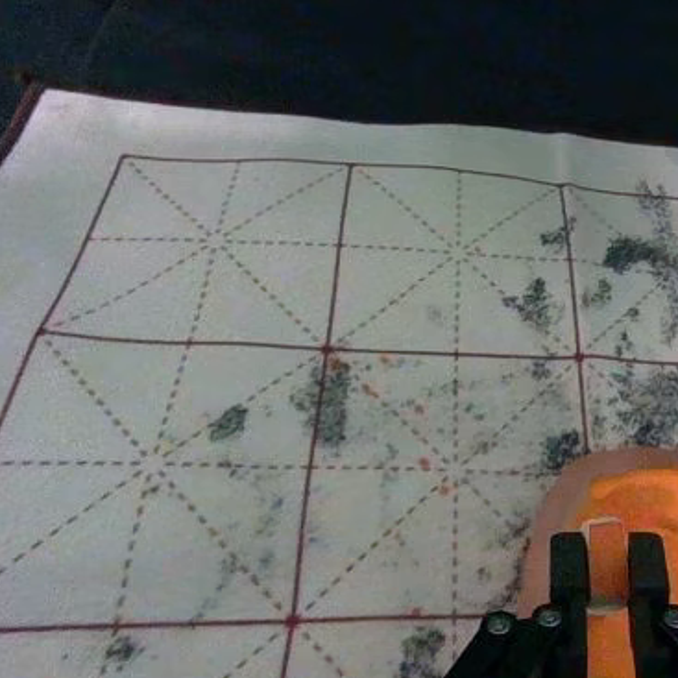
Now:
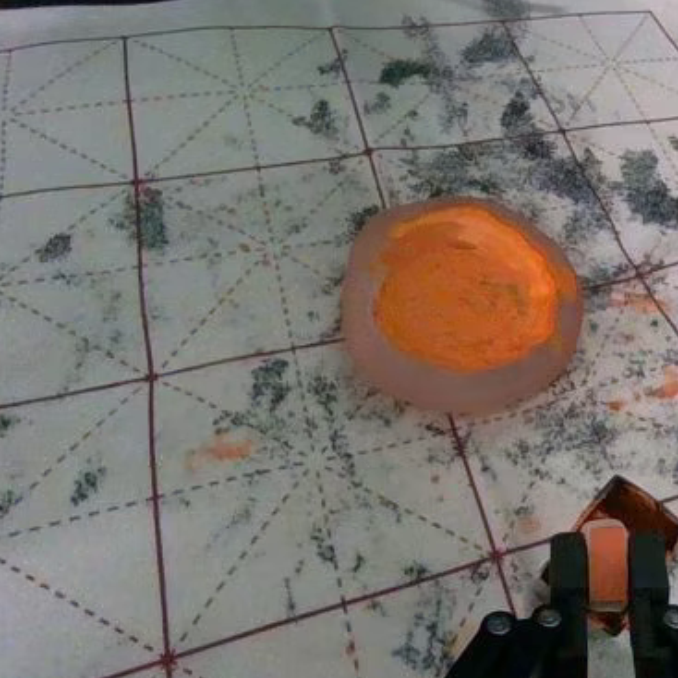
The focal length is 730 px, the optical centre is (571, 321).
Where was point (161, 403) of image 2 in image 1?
[296, 665]
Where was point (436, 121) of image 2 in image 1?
[658, 326]
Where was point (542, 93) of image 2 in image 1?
out of view
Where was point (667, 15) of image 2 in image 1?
out of view
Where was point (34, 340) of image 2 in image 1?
[181, 544]
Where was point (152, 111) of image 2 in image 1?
[360, 262]
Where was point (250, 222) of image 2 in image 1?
[436, 429]
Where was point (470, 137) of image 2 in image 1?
out of view
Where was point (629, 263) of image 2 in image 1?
out of view
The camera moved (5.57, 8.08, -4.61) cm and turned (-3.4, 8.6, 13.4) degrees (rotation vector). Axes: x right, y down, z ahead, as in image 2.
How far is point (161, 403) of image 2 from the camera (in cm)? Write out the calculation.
In image 1: (296, 665)
Lens distortion: small
With the camera's turn undone = (296, 665) rotated by (3.4, -8.6, -13.4) degrees = (262, 701)
Shift in y = 701 - 403 = 298 px
Pixels from centre = 701 - 321 = 380 px
Depth = (focal length * move down - pixels from centre * move ahead) / shift = (730 * 8.08 - 380 * (-4.61)) / 298 = (5898.4 - (-1751.8)) / 298 = 7650.2 / 298 = 25.7 cm
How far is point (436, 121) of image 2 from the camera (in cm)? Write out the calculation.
In image 1: (658, 326)
Lens distortion: small
With the camera's turn undone = (658, 326) rotated by (3.4, -8.6, -13.4) degrees = (543, 276)
Shift in y = 276 - 121 = 155 px
Pixels from centre = 276 - 321 = -45 px
Depth = (focal length * move down - pixels from centre * move ahead) / shift = (730 * 8.08 - (-45) * (-4.61)) / 155 = (5898.4 - 207.45) / 155 = 5690.95 / 155 = 36.7 cm
